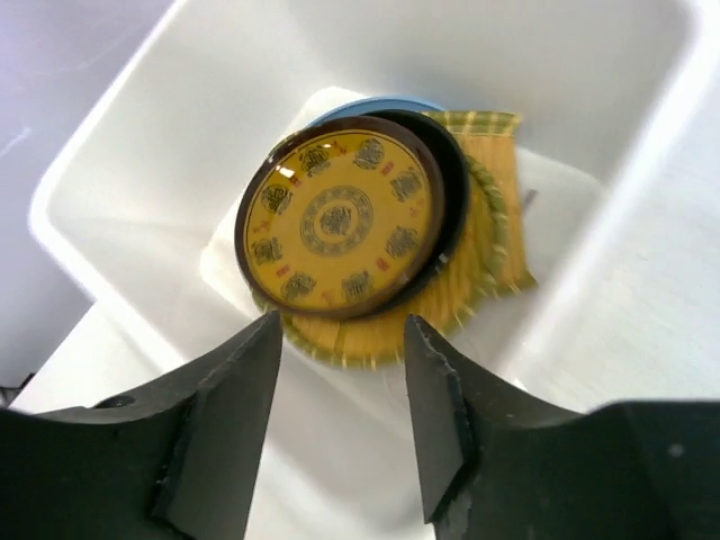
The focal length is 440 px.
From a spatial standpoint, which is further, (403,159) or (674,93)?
(403,159)

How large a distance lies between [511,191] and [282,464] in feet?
0.720

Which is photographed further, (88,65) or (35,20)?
(88,65)

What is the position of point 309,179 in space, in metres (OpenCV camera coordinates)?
(-0.038, -0.073, 0.328)

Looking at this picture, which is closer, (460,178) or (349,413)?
(460,178)

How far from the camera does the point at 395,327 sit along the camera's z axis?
278 mm

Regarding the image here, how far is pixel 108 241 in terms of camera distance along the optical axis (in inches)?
12.81

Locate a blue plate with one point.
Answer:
(350, 109)

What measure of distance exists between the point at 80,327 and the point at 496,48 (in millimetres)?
508

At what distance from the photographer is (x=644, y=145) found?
16.4cm

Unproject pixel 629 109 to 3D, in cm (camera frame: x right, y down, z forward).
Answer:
(14.7, -9.1, 23.8)

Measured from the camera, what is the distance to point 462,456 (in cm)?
6.6

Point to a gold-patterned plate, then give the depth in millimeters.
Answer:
(339, 219), 311 millimeters

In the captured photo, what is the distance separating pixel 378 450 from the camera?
0.287 m

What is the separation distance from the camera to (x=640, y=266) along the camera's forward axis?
305 millimetres

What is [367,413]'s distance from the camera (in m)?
0.340

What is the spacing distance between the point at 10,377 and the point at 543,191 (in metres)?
0.623

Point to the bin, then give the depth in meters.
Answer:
[102,169], 0.335 meters

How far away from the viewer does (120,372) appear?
1.492ft

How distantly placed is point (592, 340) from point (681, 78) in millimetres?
183

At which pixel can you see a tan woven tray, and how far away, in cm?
(495,225), 27.2 cm

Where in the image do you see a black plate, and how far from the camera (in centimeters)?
(452,186), 28.0 centimeters
